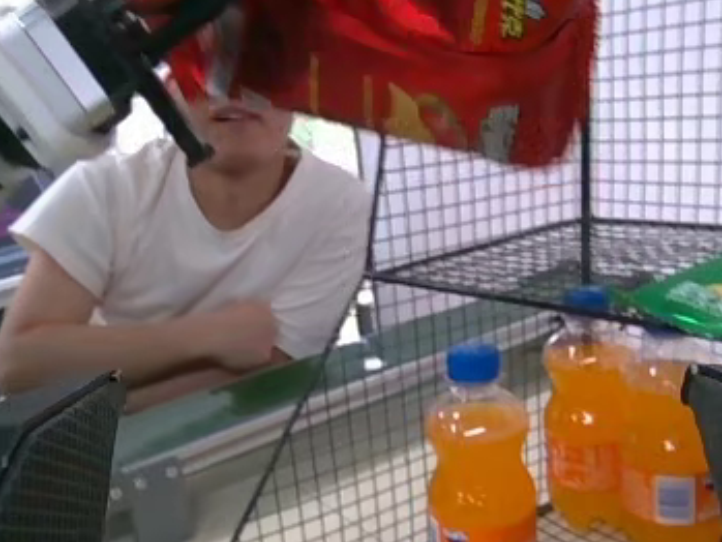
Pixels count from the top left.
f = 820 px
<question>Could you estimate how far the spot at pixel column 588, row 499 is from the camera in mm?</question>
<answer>about 517 millimetres</answer>
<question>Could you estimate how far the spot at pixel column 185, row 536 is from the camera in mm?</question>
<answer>about 567 millimetres</answer>
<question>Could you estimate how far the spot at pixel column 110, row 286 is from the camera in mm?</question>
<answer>about 986 millimetres</answer>
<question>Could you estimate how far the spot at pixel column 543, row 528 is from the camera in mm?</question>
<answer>about 535 millimetres</answer>
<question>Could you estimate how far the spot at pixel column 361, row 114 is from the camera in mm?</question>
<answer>about 334 millimetres</answer>
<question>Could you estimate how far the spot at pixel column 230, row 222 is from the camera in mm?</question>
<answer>about 1017 millimetres</answer>
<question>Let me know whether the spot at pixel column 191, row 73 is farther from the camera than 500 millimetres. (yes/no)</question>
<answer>no</answer>
